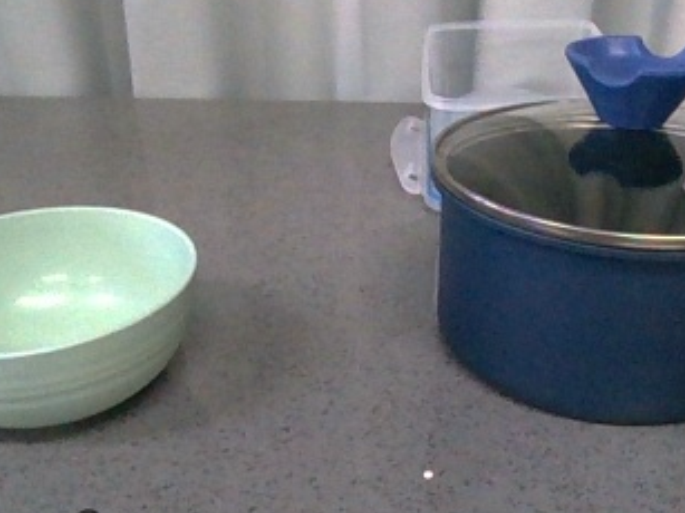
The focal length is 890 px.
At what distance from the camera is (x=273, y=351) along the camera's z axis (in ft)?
1.41

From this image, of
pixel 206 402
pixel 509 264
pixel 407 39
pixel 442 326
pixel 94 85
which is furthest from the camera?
pixel 94 85

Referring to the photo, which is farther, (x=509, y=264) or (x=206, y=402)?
(x=206, y=402)

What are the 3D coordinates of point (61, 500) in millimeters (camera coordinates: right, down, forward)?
(-107, 93, 337)

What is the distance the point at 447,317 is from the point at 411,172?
0.23 m

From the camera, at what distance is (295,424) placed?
37.5 cm

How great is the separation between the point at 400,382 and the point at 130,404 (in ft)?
0.40

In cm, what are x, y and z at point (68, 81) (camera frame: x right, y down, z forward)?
(-24.7, -15.6, 82.9)

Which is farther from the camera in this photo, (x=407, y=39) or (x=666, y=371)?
(x=407, y=39)

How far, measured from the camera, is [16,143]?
72.2 cm

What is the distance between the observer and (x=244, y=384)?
0.41 meters

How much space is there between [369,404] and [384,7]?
45.7 centimetres

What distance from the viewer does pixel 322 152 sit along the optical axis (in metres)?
0.69

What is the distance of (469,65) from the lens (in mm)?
775

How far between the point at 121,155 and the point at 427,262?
29.1 cm

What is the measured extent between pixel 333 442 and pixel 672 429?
144mm

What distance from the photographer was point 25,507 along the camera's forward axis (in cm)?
33.3

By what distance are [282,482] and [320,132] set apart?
436 millimetres

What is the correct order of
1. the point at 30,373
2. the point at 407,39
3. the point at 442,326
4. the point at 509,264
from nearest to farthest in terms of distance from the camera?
the point at 30,373
the point at 509,264
the point at 442,326
the point at 407,39

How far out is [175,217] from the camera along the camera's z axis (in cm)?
58.2

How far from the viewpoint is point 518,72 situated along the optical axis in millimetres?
775

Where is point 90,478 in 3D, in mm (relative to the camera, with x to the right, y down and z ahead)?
(-99, 87, 347)

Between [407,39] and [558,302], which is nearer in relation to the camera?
[558,302]
